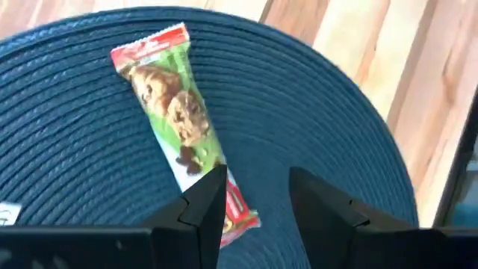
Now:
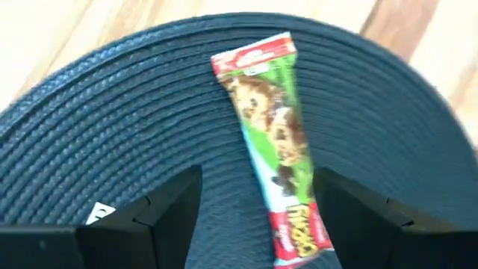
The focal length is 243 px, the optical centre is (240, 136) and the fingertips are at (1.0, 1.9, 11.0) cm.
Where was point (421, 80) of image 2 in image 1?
[324, 60]
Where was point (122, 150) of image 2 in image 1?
[24, 147]
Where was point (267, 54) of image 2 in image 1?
[163, 44]
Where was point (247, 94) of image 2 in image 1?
[143, 82]
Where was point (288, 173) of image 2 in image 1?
[191, 153]
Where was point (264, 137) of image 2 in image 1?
[164, 120]
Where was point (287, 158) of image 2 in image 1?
[187, 138]
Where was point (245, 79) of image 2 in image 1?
[140, 68]
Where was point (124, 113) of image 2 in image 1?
[22, 111]
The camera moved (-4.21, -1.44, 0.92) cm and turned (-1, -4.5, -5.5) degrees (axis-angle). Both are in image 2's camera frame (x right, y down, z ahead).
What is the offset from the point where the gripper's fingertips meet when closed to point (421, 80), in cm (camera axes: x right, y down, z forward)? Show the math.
Same point in image 1: (324, 60)
Lens distortion: small
Corrected for the turn = (324, 60) rotated by (1, 4.5, 5.5) degrees = (354, 62)
Disparity in x = 354 - 421 = -67 px
Pixels from centre = 354 - 240 = 114 px
Depth = (focal length × move right - pixels from centre × move ahead) / disparity = (243 × (-4.21) - 114 × 0.92) / (-67) = (-1023.03 - 104.88) / (-67) = -1127.91 / (-67) = 16.8 cm
Right of the camera ≈ 12.7 cm
Down from the camera ≈ -3.9 cm
Offset = (right, down, depth) - fingertips = (12.7, -3.9, 16.8) - (1.0, 1.9, 11.0) = (11.7, -5.8, 5.8) cm
If I closed now, would that point be between the fingertips? no
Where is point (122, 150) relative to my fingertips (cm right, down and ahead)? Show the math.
Same point in image 1: (24, 147)
Lens distortion: small
Corrected for the turn = (24, 147) rotated by (1, 4.5, 5.5) degrees = (56, 124)
Disparity in x = 56 - 122 = -66 px
Pixels from centre = 56 - 240 = -184 px
Depth = (focal length × move right - pixels from centre × move ahead) / disparity = (243 × (-4.21) - (-184) × 0.92) / (-66) = (-1023.03 - (-169.28)) / (-66) = -853.75 / (-66) = 12.9 cm
Right of the camera = (x - centre x) × depth / focal length = (122 - 240) × 12.9 / 243 = -6.3 cm
Down from the camera = (y - centre y) × depth / focal length = (150 - 136) × 12.9 / 243 = 0.7 cm
Offset = (right, down, depth) - fingertips = (-6.3, 0.7, 12.9) - (1.0, 1.9, 11.0) = (-7.3, -1.2, 1.9) cm
If I closed now, would that point be between the fingertips? no
